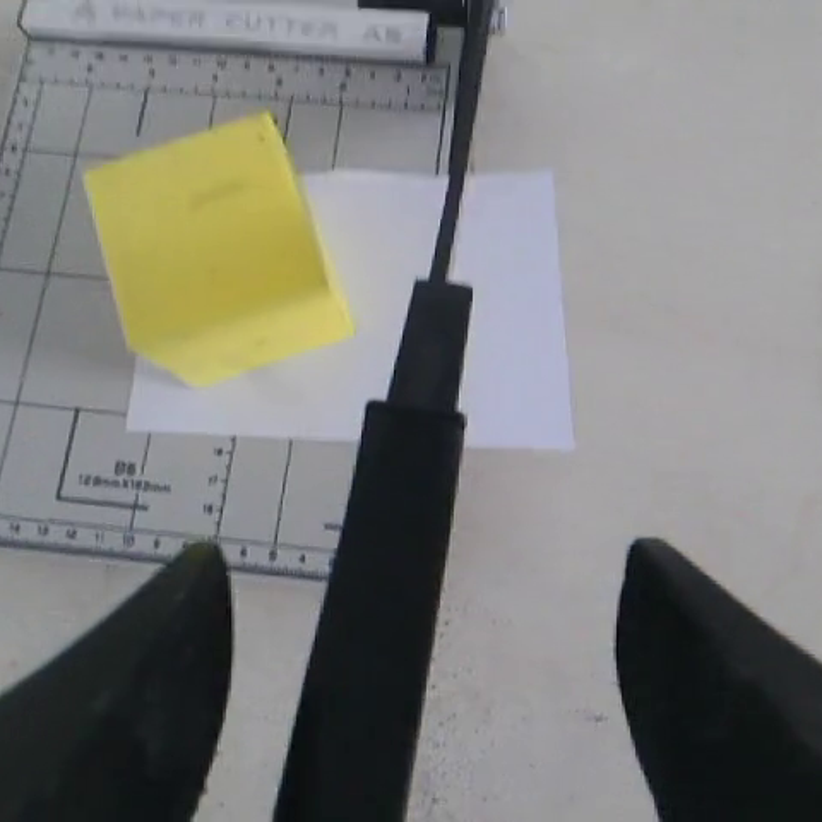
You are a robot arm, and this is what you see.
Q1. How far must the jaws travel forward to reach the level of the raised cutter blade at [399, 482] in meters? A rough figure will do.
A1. 0.02 m.

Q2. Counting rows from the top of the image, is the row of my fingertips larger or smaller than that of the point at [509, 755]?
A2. Smaller.

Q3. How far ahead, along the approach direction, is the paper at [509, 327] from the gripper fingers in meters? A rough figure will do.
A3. 0.22 m.

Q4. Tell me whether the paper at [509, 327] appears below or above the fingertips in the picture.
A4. Above.

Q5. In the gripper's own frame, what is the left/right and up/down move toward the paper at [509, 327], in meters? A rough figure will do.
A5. 0.04 m to the right / 0.03 m down.

